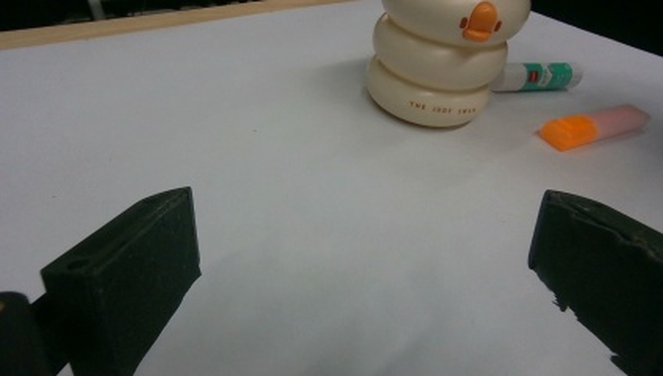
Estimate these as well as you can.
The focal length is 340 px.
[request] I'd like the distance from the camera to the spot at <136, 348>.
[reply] approx. 2.6 inches
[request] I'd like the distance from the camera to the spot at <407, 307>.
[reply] approx. 6.3 inches
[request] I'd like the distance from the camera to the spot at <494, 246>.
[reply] approx. 7.6 inches
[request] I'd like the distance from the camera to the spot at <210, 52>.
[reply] approx. 12.6 inches
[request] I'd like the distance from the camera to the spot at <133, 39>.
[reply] approx. 12.7 inches
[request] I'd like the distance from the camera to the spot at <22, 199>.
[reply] approx. 7.1 inches
